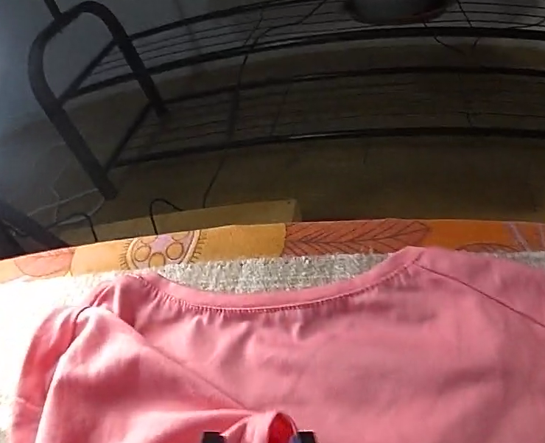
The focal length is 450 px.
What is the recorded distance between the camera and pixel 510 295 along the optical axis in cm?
17.5

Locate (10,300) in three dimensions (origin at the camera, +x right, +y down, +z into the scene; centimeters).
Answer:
(-19.8, 5.0, 29.8)

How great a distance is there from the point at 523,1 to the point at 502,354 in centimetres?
80.4

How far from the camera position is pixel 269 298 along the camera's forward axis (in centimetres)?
21.8

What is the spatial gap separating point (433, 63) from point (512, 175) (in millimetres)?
400

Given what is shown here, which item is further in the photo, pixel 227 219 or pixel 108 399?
pixel 227 219

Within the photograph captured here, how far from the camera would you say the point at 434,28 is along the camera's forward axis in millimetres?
616

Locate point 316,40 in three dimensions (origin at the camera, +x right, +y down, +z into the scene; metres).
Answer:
(0.069, -0.292, 0.679)

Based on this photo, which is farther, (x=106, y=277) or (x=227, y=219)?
(x=227, y=219)

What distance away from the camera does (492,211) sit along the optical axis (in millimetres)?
646

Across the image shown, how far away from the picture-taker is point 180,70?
1223 mm

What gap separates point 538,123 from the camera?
758mm

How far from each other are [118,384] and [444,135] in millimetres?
747

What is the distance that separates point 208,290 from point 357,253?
3.20 inches

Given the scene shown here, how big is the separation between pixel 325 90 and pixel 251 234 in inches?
31.07

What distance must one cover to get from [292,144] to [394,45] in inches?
17.65

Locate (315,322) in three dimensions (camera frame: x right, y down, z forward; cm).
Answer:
(2.0, 4.5, 20.0)

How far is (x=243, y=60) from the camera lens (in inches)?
46.81

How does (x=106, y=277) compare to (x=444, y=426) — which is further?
(x=106, y=277)

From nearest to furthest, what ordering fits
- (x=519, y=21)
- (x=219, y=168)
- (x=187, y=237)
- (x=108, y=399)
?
(x=108, y=399)
(x=187, y=237)
(x=519, y=21)
(x=219, y=168)

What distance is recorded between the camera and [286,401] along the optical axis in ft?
0.57

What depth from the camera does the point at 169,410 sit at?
18.0 cm

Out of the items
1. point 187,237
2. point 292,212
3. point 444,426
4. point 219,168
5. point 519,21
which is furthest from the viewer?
point 219,168
